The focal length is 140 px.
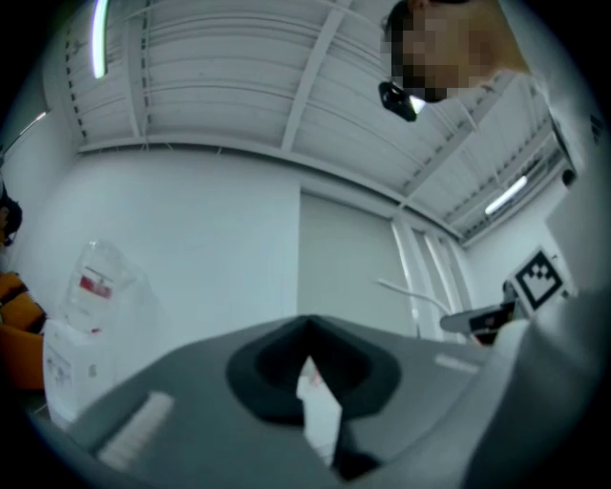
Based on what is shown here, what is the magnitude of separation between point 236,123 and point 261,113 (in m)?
0.297

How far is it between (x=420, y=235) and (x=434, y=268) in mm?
684

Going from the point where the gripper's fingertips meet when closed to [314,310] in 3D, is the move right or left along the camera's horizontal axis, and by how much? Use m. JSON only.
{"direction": "right", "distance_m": 0.052}

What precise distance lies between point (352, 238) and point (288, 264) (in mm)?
874

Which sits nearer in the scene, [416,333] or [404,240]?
[416,333]

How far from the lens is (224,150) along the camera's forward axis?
54.18 inches

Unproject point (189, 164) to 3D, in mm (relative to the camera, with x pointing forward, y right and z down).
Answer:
(1102, -1174, -803)

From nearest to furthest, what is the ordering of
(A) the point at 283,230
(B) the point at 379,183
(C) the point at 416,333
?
1. (A) the point at 283,230
2. (C) the point at 416,333
3. (B) the point at 379,183

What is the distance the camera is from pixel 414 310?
1.322m

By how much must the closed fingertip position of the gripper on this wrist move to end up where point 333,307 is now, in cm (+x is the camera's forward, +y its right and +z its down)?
(94.6, 20.4, 43.4)

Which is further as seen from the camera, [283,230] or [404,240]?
[404,240]

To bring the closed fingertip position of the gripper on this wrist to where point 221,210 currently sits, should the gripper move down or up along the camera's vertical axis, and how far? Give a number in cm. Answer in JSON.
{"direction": "up", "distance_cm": 30.9}

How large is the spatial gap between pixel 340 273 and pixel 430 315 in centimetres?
121.2

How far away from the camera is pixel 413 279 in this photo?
1.509 m

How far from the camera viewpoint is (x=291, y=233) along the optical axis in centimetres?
108.2

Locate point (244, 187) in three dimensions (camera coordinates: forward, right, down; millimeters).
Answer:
(1170, -544, -504)

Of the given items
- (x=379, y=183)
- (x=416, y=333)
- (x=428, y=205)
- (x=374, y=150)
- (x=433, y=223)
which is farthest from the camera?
(x=433, y=223)

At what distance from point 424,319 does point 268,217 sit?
1949 mm

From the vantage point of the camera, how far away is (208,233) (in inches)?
33.76

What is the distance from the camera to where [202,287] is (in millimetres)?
690

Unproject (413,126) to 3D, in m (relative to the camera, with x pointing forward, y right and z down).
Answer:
(1.152, 1.247, -1.372)

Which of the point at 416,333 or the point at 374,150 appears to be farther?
the point at 374,150

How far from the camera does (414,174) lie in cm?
171.0

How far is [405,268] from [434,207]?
1.715 metres

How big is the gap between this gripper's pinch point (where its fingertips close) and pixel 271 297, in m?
0.764

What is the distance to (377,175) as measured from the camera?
1.786 m

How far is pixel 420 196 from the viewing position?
2.015m
